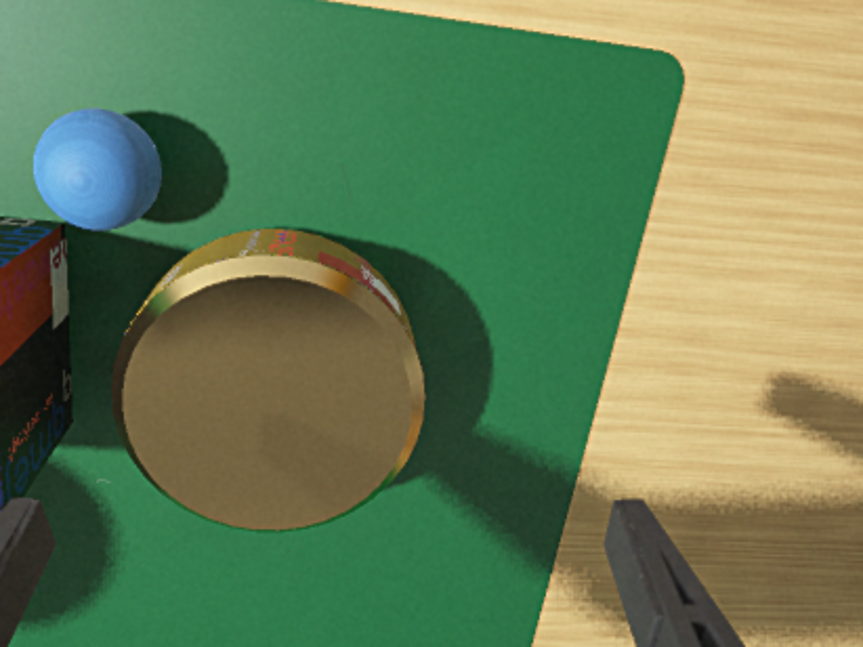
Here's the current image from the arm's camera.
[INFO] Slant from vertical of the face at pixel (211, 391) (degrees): 90°
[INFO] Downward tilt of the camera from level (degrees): 67°
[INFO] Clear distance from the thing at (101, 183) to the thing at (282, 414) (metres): 0.017 m
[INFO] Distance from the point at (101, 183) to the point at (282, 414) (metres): 0.075 m
